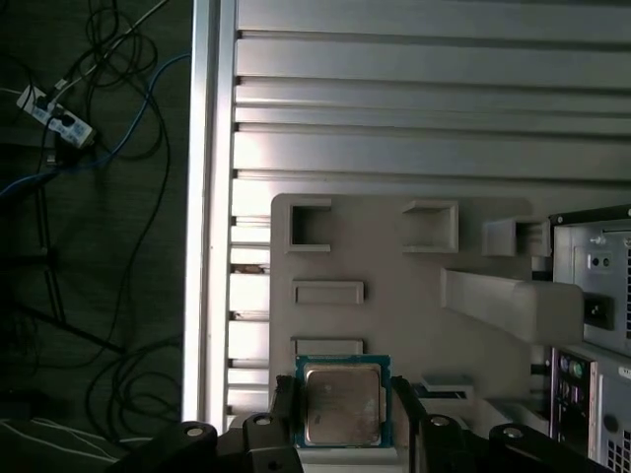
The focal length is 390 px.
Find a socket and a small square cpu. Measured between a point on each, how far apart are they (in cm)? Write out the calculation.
Socket: at (69, 125), depth ≈ 114.6 cm
Small square cpu: at (347, 388), depth ≈ 15.1 cm
Offset across the image ≈ 84.6 cm
Depth offset = 114.6 − 15.1 = 99.5 cm
Straight-line distance = √(offset across the image² + depth offset²) = √(84.6² + 99.5²) = 130.6 cm
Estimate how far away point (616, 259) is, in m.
0.27
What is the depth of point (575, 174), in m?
0.33
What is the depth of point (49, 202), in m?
1.17
